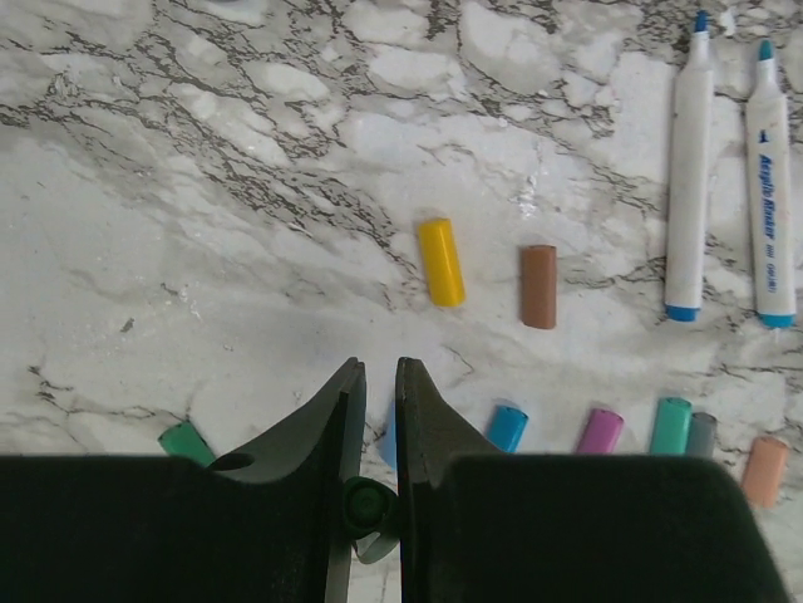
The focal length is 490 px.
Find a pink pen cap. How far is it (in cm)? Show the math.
Pixel: (604, 427)
Endpoints: (585, 428), (616, 441)
Size in pixels = sqrt((616 - 585)**2 + (441 - 428)**2) = 34 px
True size ~ 1.3 cm
Depth = focal length * true size / size in pixels = 490 * 1.3 / 34 = 18.7 cm
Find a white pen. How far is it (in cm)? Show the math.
Pixel: (768, 122)
Endpoints: (764, 40), (776, 326)
Size in pixels = sqrt((776 - 764)**2 + (326 - 40)**2) = 286 px
True size ~ 11.1 cm
Depth = focal length * true size / size in pixels = 490 * 11.1 / 286 = 19.0 cm
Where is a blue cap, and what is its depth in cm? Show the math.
Pixel: (508, 423)
Endpoints: (492, 423), (522, 434)
Size in pixels = sqrt((522 - 492)**2 + (434 - 423)**2) = 32 px
True size ~ 1.2 cm
Depth = focal length * true size / size in pixels = 490 * 1.2 / 32 = 18.4 cm
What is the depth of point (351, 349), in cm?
18.7
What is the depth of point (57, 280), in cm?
16.5
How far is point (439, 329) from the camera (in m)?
0.190
